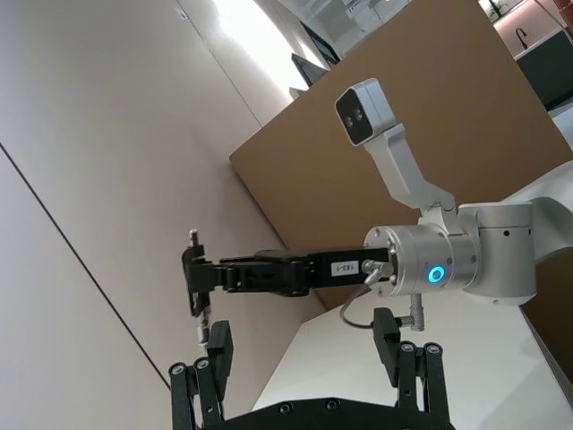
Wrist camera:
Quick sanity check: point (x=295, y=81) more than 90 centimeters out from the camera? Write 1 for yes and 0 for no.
1

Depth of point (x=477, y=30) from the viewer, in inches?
26.5 inches.

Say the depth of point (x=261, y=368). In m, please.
The depth is 0.765 meters.

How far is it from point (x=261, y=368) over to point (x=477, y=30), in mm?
They're about 814 millimeters apart.

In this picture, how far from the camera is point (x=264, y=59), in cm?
150.2 centimeters, roughly.

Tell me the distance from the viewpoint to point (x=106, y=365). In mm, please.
Approximately 518 millimeters.

